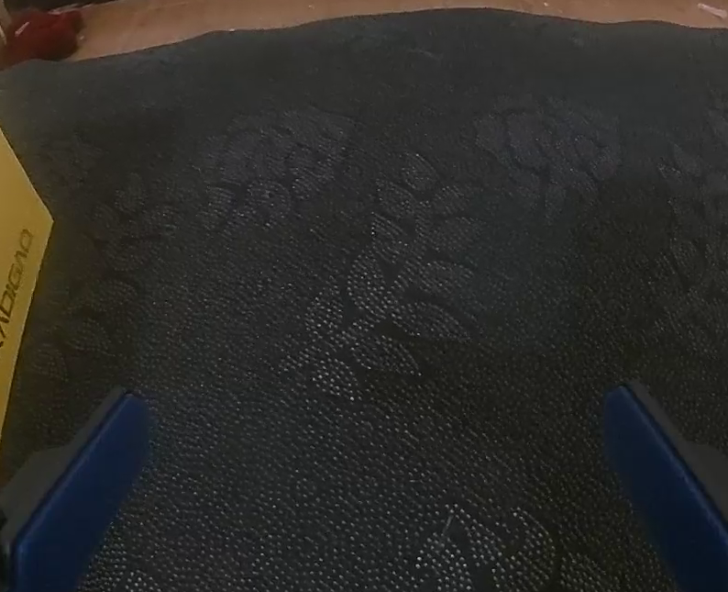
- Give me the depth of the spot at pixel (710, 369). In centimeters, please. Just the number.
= 21.8
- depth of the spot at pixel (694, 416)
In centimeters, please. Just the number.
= 20.7
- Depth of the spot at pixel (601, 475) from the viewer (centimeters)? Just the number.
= 19.9
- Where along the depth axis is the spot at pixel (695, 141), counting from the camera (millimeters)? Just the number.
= 300
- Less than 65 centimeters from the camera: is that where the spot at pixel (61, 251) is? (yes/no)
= yes
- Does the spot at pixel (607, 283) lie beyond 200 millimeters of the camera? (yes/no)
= yes
